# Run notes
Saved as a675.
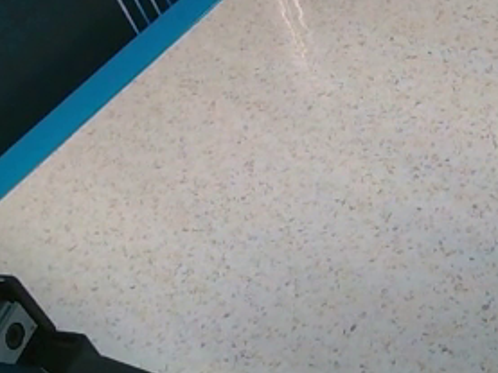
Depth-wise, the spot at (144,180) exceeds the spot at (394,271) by 16cm.
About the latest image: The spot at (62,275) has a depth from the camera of 59cm.
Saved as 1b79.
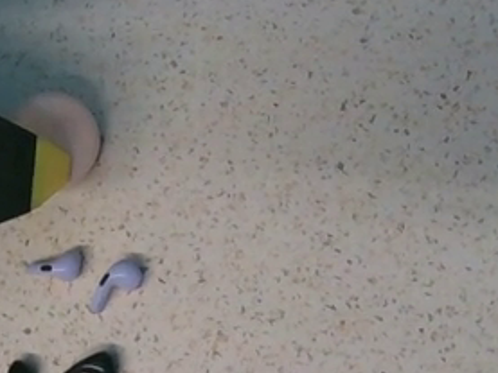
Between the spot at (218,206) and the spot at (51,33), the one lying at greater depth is the spot at (51,33).
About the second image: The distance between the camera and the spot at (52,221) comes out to 38cm.
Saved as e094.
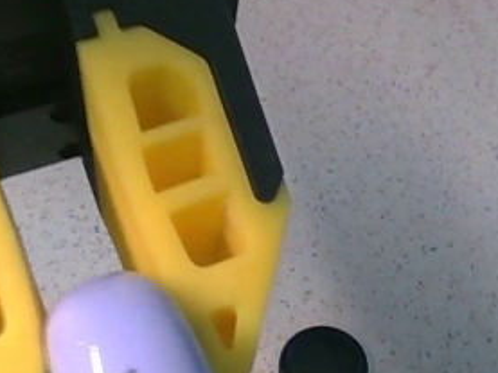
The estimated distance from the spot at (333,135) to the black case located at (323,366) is 21cm.
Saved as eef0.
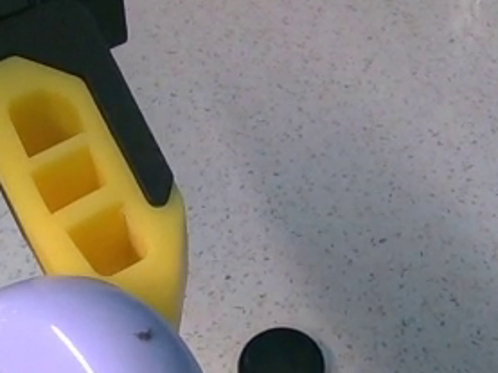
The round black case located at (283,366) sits 38cm from the camera.
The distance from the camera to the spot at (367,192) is 50cm.
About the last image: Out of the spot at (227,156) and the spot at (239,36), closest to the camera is the spot at (227,156).
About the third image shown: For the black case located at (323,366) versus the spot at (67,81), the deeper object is the black case located at (323,366).
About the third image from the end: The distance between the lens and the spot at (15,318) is 37cm.
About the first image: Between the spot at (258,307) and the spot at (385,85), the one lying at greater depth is the spot at (385,85).
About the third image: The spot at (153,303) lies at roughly 9cm from the camera.
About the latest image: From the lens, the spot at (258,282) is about 45cm away.
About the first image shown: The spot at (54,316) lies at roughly 56cm from the camera.
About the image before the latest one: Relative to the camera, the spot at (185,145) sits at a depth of 11cm.
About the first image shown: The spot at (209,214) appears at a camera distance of 58cm.
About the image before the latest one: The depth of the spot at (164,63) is 11cm.
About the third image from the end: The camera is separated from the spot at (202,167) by 36cm.
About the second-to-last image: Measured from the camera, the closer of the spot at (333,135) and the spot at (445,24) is the spot at (333,135).
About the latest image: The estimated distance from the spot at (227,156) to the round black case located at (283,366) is 19cm.
